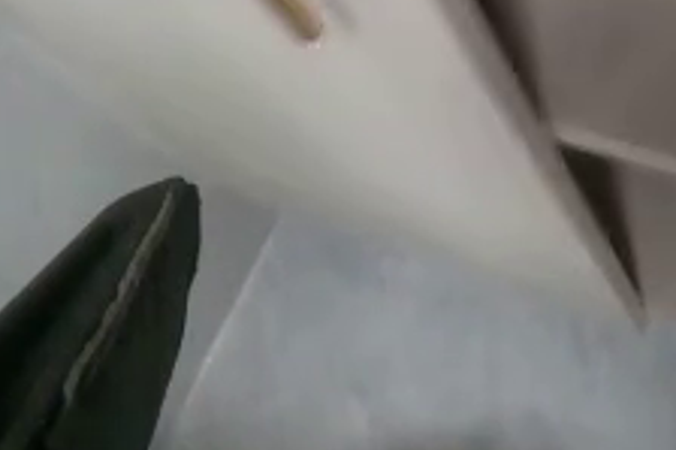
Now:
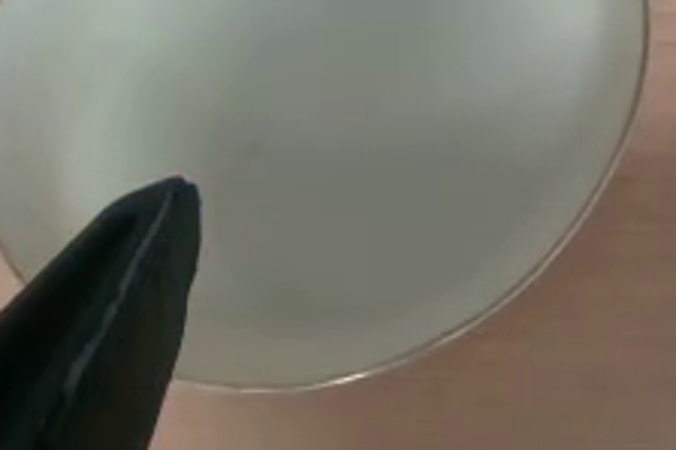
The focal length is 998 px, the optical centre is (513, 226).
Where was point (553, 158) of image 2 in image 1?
out of view
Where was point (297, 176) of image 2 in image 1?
out of view
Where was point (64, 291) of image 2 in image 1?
on the gripper
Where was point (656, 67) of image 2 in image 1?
out of view
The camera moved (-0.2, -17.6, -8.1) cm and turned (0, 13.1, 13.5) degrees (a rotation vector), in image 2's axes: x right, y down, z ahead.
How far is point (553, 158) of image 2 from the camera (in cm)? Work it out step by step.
In image 1: out of view, so can't triangulate
Estimated depth: about 20.3 cm
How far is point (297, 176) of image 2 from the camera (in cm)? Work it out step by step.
In image 1: out of view, so can't triangulate
Estimated depth: about 20.8 cm
